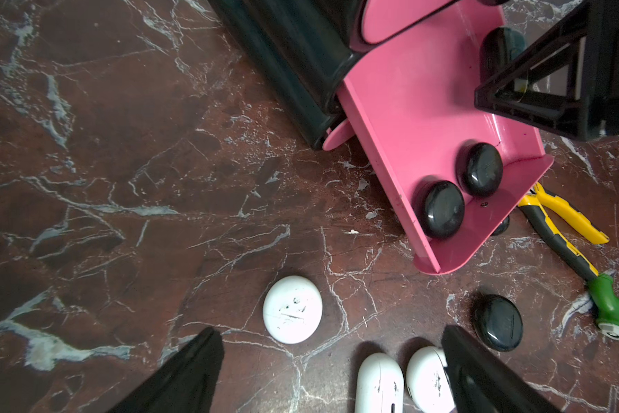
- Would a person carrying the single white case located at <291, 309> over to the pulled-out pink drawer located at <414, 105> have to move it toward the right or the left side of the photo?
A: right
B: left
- A
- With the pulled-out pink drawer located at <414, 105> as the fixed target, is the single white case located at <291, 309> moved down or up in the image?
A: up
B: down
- A
